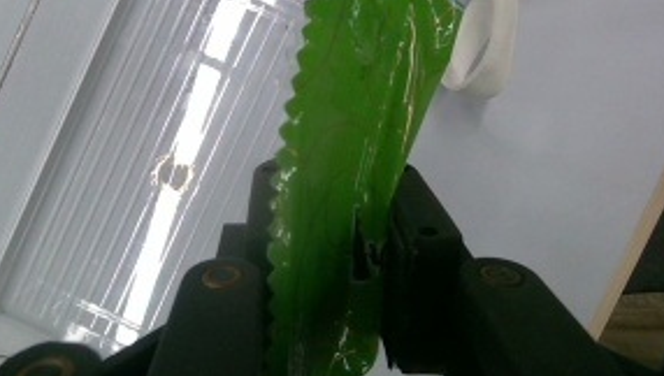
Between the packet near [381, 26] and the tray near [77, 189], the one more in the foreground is the packet.
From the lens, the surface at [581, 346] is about 6.2 cm away.
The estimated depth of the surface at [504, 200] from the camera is 32.4 cm.
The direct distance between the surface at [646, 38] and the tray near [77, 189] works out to 36.2 cm.
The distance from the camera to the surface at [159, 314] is 30.4 cm.
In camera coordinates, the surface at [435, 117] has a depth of 31.4 cm.
